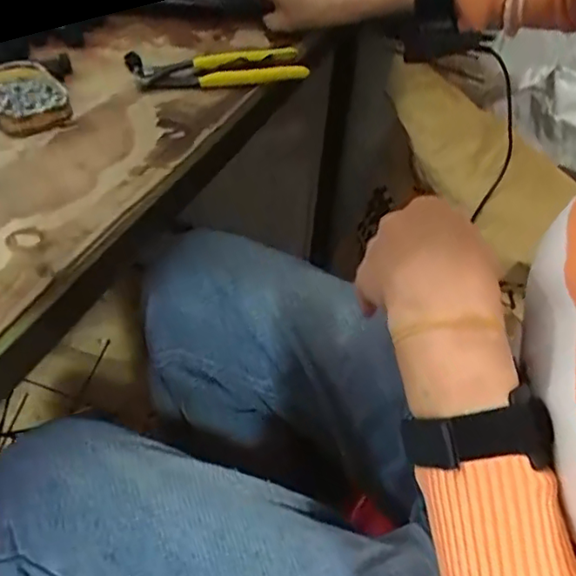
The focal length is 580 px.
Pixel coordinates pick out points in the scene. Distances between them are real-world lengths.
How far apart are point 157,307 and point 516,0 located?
0.42 meters

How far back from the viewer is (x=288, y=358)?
0.51 m

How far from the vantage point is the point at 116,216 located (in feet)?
1.41

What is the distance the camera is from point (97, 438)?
0.40 m

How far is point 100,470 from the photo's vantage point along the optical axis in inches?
15.07

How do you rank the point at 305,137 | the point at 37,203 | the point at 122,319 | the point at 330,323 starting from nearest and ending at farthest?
the point at 37,203
the point at 330,323
the point at 305,137
the point at 122,319

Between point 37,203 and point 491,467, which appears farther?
point 37,203

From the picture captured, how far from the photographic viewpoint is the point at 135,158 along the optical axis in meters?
0.49

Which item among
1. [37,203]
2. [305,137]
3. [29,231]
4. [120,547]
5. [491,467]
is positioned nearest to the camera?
[491,467]

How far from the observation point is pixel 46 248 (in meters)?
0.40

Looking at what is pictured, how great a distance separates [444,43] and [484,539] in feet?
1.59

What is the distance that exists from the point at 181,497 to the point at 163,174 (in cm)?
25.4

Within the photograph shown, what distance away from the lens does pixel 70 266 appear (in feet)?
1.29

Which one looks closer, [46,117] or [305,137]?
[46,117]

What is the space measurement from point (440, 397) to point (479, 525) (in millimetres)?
55

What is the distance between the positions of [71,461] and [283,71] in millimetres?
427

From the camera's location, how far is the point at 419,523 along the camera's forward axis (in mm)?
460

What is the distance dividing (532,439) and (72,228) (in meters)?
0.32

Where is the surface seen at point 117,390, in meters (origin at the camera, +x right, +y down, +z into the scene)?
(-0.341, 0.205, 1.167)

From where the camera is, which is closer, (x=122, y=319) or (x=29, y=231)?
(x=29, y=231)

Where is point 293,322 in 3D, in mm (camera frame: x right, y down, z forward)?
(5, 31, 517)

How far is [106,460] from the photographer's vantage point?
38.8 cm

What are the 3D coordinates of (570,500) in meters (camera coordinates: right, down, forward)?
(0.120, 0.090, 0.247)
